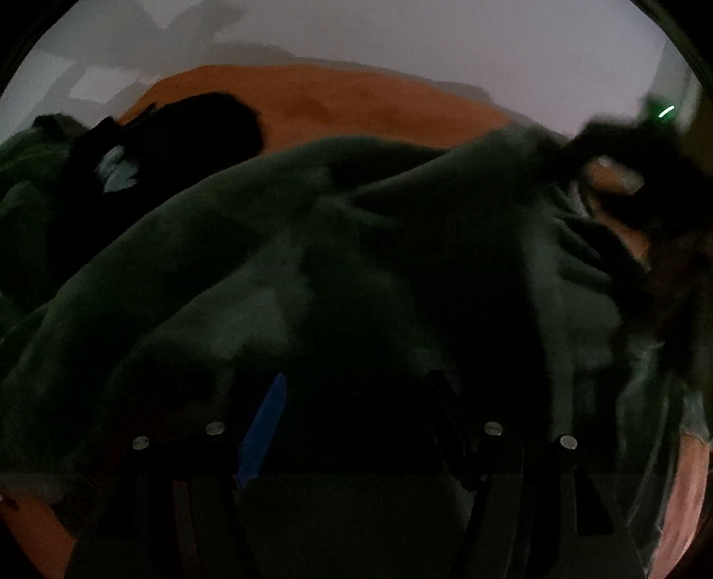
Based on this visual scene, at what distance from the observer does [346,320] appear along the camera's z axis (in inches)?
4.92

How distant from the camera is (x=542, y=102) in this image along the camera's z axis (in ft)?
1.776

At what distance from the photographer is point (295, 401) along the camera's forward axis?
4.31 inches

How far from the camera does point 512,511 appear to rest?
0.040 m

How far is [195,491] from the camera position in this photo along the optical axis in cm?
4.6

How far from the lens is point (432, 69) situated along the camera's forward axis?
0.562 m

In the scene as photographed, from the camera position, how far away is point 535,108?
0.567 metres
